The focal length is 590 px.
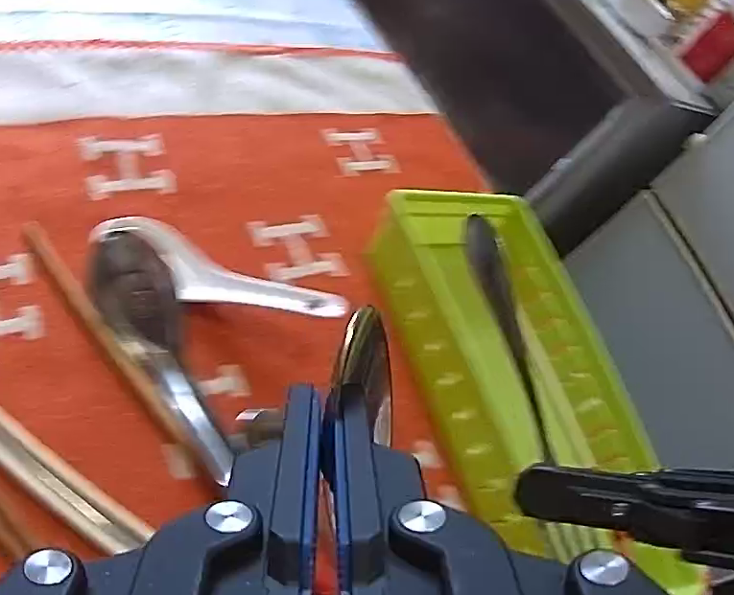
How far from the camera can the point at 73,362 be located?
0.233 m

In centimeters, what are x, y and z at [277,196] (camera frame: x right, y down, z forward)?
(-5.3, -6.0, 34.9)

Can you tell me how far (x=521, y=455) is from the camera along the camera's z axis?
0.337m

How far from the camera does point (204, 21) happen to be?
1.343 ft

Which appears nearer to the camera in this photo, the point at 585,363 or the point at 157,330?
the point at 157,330

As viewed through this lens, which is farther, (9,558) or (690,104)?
(690,104)

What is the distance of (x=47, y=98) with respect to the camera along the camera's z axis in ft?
0.962

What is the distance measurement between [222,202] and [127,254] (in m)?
0.089

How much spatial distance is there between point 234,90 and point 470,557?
370mm

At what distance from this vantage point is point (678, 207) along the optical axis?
27.27 inches

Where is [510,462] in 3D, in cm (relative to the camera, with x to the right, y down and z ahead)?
(7.0, 8.1, 27.5)

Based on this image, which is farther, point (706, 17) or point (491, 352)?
point (706, 17)

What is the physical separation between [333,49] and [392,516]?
0.464 metres

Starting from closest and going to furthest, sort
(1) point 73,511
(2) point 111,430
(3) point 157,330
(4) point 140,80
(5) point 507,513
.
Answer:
(1) point 73,511, (2) point 111,430, (3) point 157,330, (5) point 507,513, (4) point 140,80

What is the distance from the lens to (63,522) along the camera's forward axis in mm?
198

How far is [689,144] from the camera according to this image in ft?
2.196

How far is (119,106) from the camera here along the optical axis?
0.319 meters

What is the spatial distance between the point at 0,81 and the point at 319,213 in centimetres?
21.3

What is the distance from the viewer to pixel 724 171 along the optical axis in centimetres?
63.5

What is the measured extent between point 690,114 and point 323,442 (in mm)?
784

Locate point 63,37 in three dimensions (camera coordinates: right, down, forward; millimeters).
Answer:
(-199, -168, 324)

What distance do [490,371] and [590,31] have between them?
56.8 cm

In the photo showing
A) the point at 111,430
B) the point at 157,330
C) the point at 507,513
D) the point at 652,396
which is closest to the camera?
the point at 111,430
